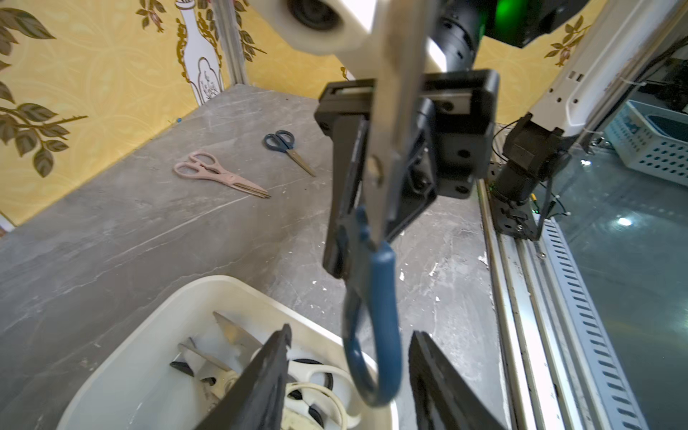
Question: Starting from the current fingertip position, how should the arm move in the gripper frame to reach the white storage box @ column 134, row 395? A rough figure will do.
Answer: left: 203 millimeters; down: 166 millimeters; forward: 68 millimeters

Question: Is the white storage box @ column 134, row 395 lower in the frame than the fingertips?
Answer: yes

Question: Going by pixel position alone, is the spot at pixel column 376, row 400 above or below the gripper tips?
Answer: below

